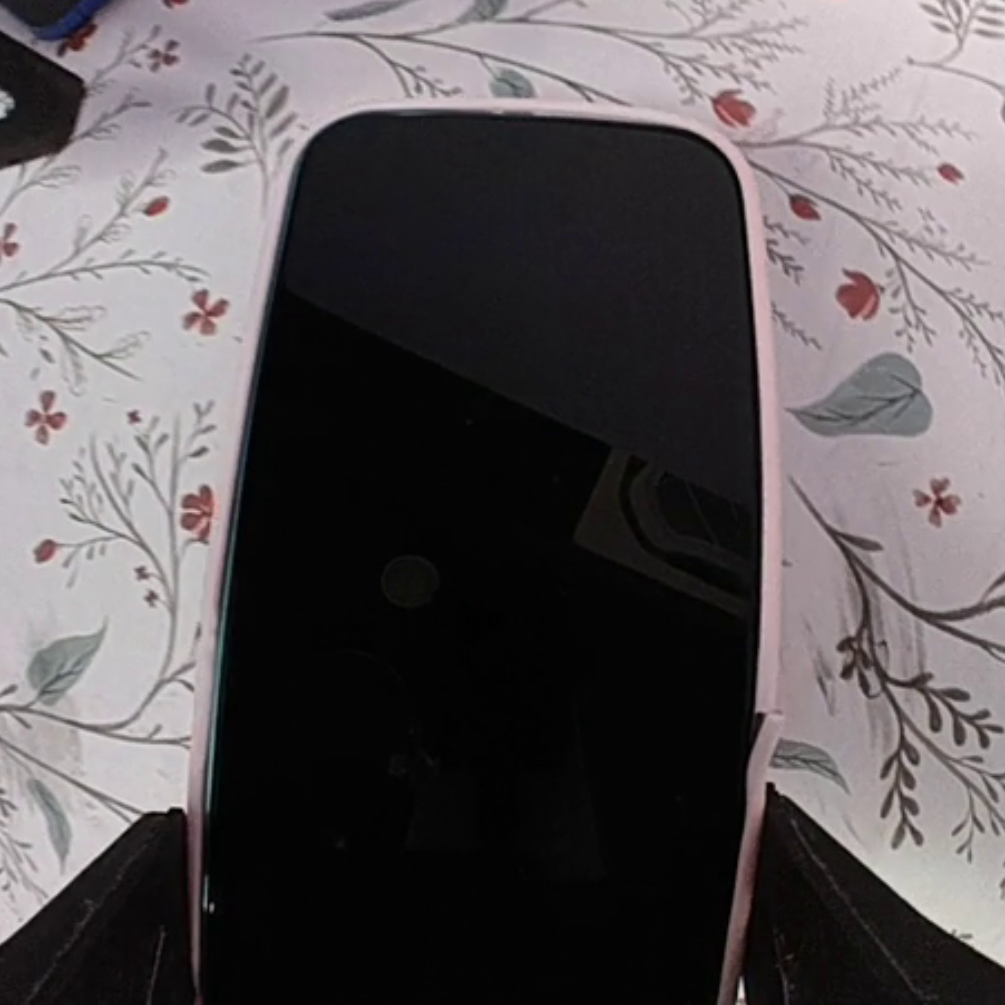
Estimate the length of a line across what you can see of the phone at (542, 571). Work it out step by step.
True size ≈ 7.2 cm
Edge pixels: (230, 539), (775, 595)
Apparent size = √((775 - 230)² + (595 - 539)²) = 548 px
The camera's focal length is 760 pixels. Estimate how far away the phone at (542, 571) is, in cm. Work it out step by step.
Distance = focal length × true size / apparent size = 760 × 7.2 / 548 = 10.0 cm
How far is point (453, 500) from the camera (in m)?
0.10
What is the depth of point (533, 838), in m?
0.09
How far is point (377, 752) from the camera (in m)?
0.09
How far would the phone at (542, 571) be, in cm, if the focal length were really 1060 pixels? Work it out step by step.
Distance = focal length × true size / apparent size = 1060 × 7.2 / 548 = 13.9 cm
